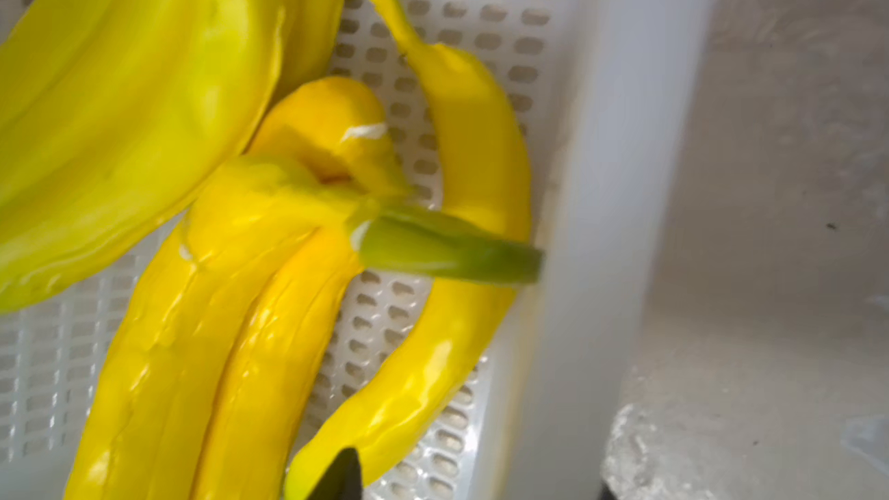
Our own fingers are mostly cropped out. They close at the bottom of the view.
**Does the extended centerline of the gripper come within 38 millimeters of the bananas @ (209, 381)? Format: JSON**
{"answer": false}

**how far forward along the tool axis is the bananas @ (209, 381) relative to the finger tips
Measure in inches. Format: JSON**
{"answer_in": 2.0}

